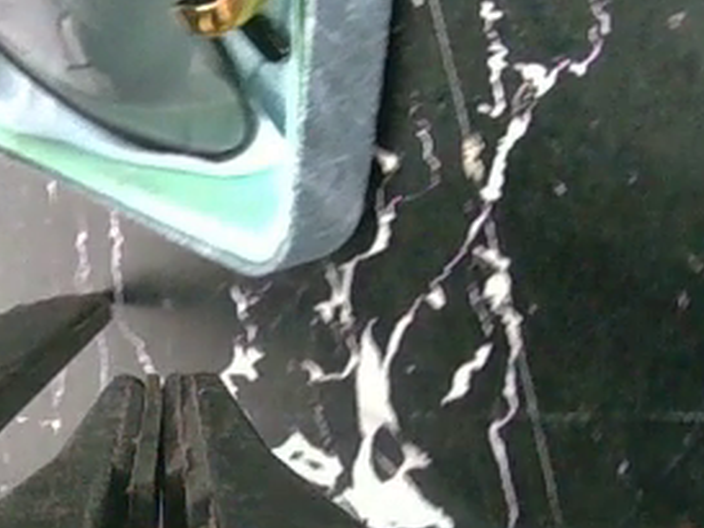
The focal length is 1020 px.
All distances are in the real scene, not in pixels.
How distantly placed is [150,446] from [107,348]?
9.2 cm

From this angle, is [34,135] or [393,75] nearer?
[393,75]

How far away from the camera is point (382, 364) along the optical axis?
0.509 feet

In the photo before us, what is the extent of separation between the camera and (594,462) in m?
0.134

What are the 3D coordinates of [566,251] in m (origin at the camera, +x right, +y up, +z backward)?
(0.026, 0.002, -0.129)

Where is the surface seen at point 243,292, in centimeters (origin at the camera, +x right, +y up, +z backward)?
(-1.9, -0.5, -17.4)

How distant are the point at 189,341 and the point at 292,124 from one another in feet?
0.218

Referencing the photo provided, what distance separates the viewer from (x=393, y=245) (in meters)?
0.149

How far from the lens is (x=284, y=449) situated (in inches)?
6.94

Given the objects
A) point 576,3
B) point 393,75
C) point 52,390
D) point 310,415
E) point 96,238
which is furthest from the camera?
point 52,390

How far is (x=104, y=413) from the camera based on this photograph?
4.78 inches

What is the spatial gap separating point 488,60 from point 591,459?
5.2 centimetres

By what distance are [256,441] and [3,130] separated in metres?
0.106

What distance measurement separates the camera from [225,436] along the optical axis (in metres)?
0.113

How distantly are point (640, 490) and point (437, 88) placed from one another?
0.185 ft

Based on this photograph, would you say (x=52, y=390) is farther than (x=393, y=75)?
Yes

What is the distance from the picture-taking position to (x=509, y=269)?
5.35 inches

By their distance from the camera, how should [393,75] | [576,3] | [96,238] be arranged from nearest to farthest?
[576,3] → [393,75] → [96,238]

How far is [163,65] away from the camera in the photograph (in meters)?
0.160

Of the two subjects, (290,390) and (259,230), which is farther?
(290,390)

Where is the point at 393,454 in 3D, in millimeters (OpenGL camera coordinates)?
(6, -29, -158)

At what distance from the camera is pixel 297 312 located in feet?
0.545

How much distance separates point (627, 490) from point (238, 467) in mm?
54
